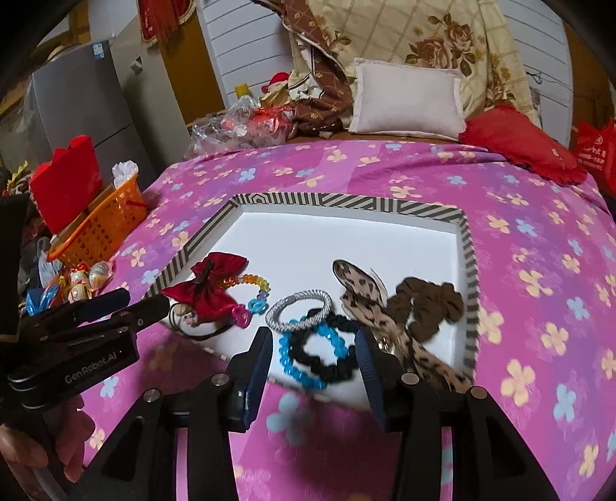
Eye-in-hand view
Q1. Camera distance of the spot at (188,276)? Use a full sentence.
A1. Seen from the camera, the spot at (188,276) lies at a depth of 292 mm.

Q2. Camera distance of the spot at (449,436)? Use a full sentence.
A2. Seen from the camera, the spot at (449,436) lies at a depth of 121 mm.

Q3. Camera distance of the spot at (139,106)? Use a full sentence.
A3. Seen from the camera, the spot at (139,106) lies at a depth of 1027 mm.

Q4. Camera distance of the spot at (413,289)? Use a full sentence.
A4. Seen from the camera, the spot at (413,289) lies at a depth of 188 mm.

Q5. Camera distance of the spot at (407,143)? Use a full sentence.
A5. Seen from the camera, the spot at (407,143) lies at a depth of 481 mm.

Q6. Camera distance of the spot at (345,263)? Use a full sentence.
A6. Seen from the camera, the spot at (345,263) lies at a depth of 185 mm.

